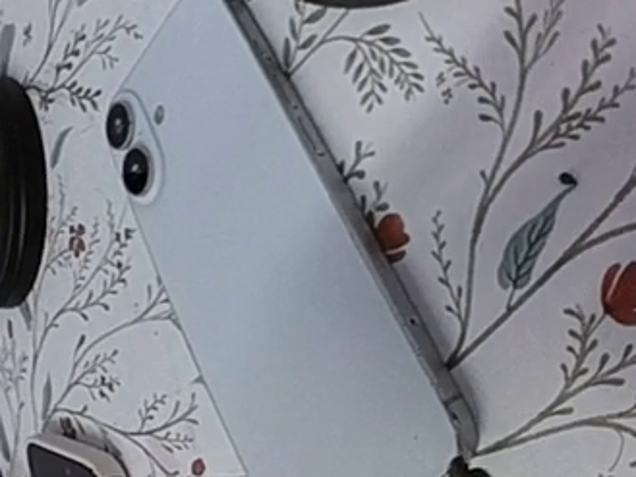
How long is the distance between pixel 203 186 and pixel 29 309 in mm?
151

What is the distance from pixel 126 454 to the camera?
0.762 ft

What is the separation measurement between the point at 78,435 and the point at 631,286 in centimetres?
22.6

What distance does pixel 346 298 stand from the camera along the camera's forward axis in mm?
148

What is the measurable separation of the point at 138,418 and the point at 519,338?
14.7 centimetres

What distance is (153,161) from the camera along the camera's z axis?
19.0 centimetres

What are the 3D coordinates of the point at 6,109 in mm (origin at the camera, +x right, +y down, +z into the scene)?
(-135, -54, 260)

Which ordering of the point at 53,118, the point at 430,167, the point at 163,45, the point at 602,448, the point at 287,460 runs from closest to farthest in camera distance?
the point at 602,448
the point at 430,167
the point at 287,460
the point at 163,45
the point at 53,118

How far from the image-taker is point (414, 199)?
143mm

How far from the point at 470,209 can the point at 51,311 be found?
19.8 centimetres

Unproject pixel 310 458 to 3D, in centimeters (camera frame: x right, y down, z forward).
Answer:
(-0.2, 5.5, 15.9)

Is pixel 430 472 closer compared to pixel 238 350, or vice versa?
pixel 430 472

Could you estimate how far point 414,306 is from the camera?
0.476 ft

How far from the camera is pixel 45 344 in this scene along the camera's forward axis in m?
0.270

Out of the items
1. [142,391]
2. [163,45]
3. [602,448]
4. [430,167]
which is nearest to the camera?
[602,448]

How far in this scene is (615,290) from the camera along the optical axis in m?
0.115

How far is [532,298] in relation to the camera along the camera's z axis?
0.126m

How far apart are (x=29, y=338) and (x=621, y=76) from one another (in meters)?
0.265

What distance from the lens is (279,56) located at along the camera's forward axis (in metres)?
0.166

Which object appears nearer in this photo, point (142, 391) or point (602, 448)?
point (602, 448)

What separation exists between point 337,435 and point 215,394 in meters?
0.044

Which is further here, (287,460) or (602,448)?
(287,460)

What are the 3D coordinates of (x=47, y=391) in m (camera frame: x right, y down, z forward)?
(-0.120, 0.071, 0.275)
